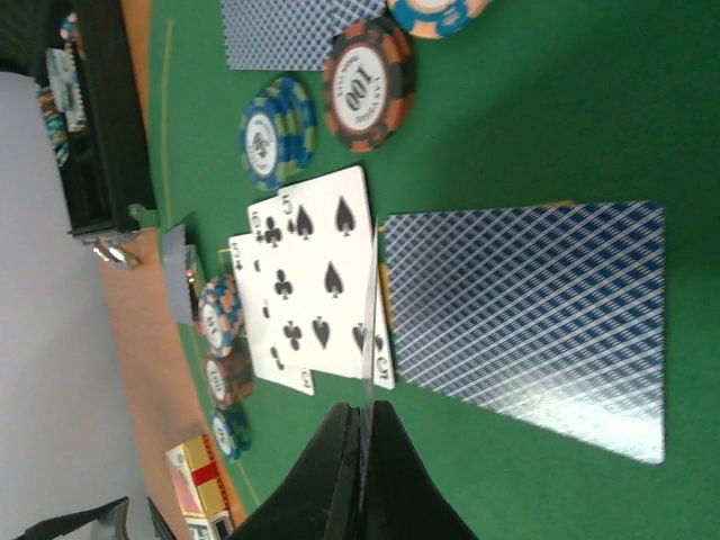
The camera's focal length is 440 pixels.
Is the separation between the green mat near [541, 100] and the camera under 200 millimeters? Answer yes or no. yes
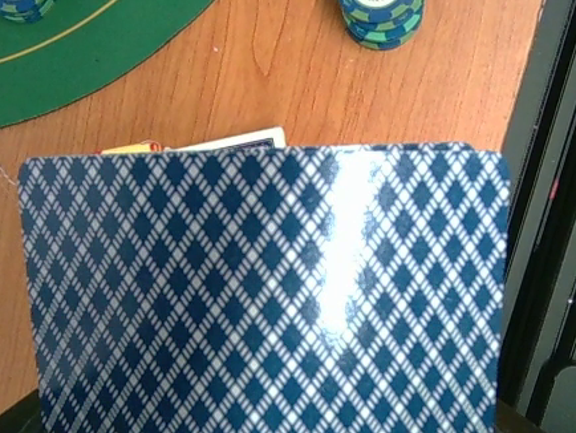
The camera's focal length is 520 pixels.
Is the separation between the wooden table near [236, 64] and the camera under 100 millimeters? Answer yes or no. no
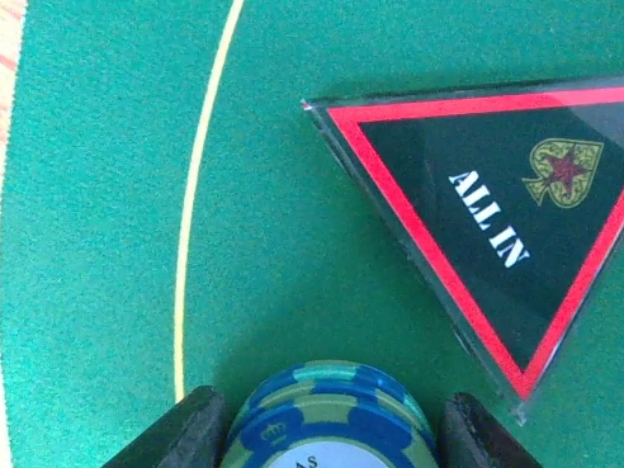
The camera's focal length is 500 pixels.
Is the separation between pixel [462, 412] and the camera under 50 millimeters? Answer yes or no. no
